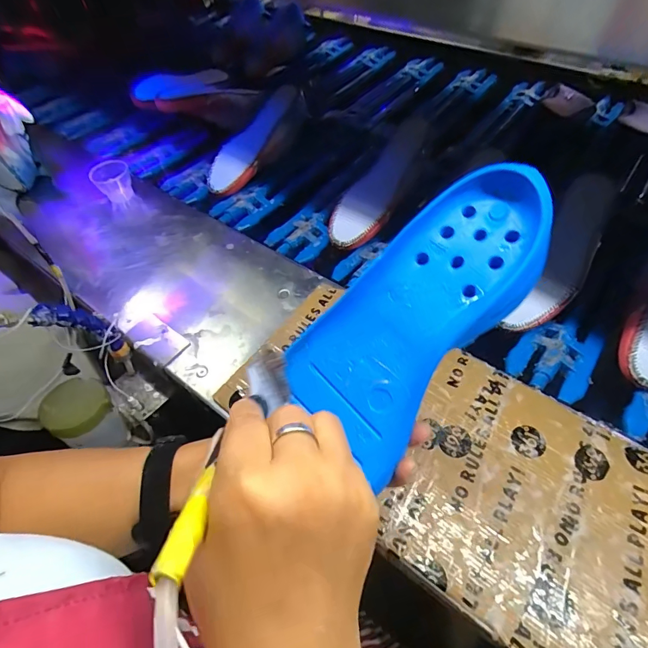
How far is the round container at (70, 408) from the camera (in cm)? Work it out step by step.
Edges: (38, 408), (111, 408)
Real size ≈ 8.7 cm
Size in pixels = 111 − 38 = 73 px
Focal length ≈ 410 px
Depth = focal length × real size / size in pixels = 410 × 8.7 / 73 = 48.9 cm
